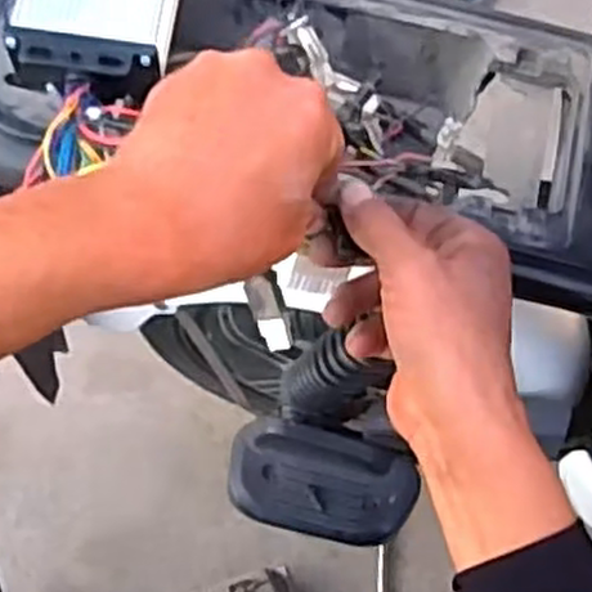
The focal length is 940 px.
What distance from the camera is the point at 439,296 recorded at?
1.283 ft

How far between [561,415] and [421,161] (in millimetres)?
280

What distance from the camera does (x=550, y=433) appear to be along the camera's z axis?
2.209ft

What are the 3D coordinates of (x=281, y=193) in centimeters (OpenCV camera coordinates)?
(-0.5, -3.8, 35.6)

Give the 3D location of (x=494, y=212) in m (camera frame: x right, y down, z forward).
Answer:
(0.104, -0.043, 0.486)

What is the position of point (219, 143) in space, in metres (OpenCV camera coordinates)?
(-0.027, -0.055, 0.348)

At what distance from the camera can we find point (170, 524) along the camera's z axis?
99.7cm

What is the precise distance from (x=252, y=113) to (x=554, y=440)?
1.362ft

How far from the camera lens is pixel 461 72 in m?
0.541

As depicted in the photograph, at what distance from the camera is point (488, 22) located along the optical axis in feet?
1.743

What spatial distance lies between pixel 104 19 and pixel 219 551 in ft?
2.134

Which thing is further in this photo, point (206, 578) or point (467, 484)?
point (206, 578)

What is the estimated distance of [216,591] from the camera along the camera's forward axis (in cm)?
95.0

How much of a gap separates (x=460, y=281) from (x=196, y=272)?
12.4 cm

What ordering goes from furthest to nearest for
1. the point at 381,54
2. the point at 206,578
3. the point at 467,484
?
1. the point at 206,578
2. the point at 381,54
3. the point at 467,484

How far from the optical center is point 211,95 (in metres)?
0.358

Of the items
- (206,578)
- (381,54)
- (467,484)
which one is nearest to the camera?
(467,484)

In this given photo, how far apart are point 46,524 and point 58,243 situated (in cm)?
76.1

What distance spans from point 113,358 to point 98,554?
0.700 ft

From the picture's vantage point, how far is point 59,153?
0.467 metres

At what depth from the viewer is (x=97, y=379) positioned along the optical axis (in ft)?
3.443
